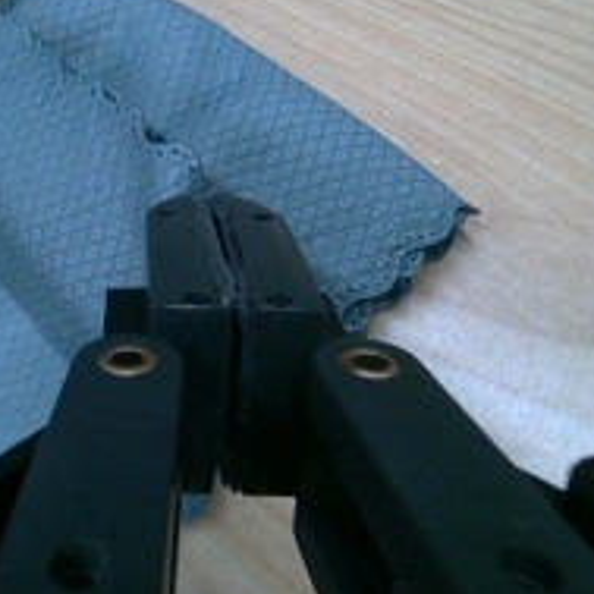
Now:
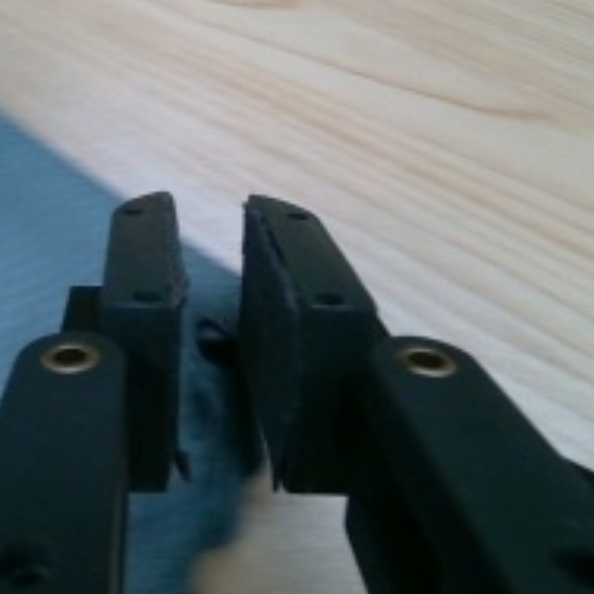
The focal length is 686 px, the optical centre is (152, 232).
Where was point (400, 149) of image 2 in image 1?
out of view
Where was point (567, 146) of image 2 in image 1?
out of view
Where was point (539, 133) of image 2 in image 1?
out of view
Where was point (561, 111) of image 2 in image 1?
out of view
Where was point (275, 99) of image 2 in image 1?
out of view
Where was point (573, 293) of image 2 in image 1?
out of view
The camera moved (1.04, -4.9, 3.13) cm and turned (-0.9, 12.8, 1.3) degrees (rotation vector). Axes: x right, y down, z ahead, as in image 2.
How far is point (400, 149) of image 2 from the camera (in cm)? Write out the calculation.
Match in image 1: out of view, so can't triangulate
Depth by eye ≈ 14.8 cm
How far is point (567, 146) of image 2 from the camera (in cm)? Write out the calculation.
Match in image 1: out of view, so can't triangulate
Depth by eye ≈ 14.8 cm
